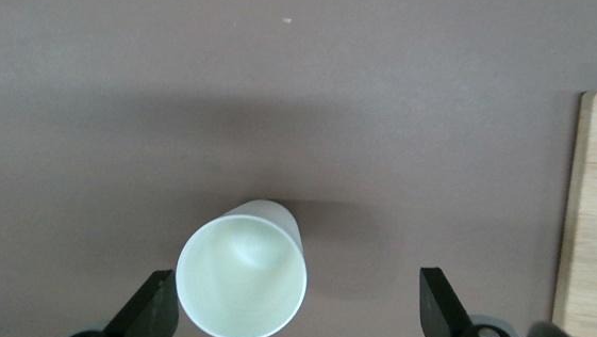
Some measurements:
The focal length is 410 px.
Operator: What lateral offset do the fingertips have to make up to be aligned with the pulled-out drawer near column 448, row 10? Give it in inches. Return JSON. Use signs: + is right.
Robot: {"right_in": null}
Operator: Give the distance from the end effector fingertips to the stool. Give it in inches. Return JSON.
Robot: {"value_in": null}
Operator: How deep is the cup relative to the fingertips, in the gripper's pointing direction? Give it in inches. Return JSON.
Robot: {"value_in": 4.8}
